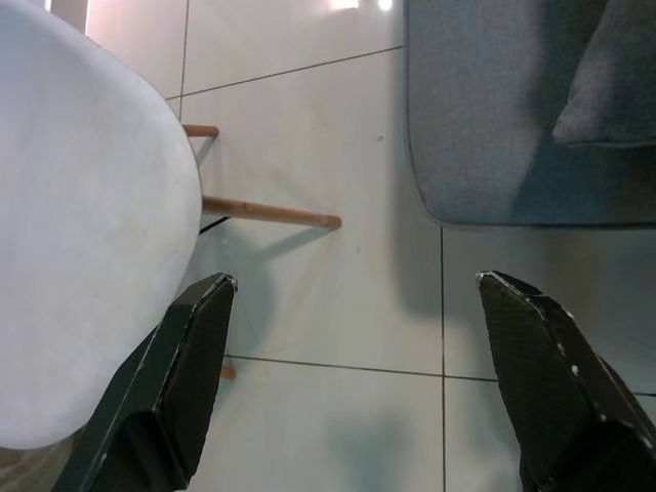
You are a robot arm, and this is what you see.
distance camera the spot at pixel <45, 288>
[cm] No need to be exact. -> 45
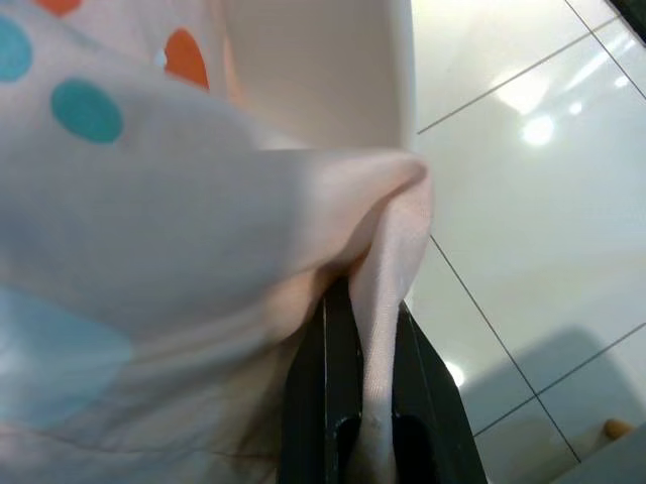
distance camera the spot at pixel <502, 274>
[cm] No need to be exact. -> 77
